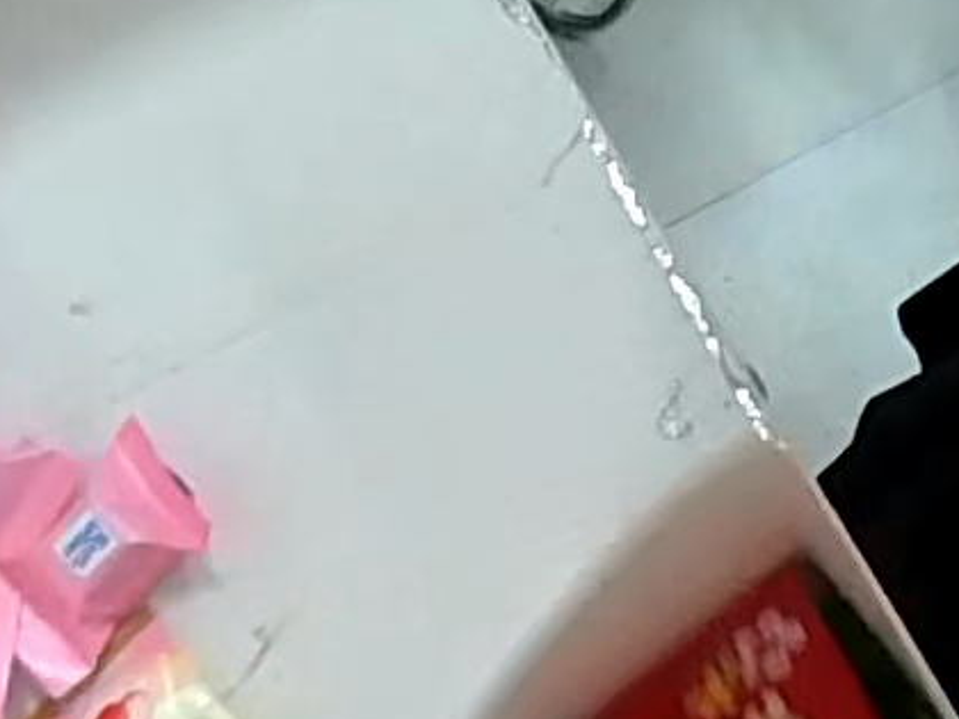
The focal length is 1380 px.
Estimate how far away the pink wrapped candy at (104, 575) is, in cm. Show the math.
Edge pixels: (189, 485), (18, 658)
Physical span ≈ 5.5 cm
Apparent span = sqrt((189 - 18)^2 + (658 - 485)^2) = 243 px
Distance from the camera = focal length * physical span / apparent span = 1380 * 5.5 / 243 = 31.2 cm
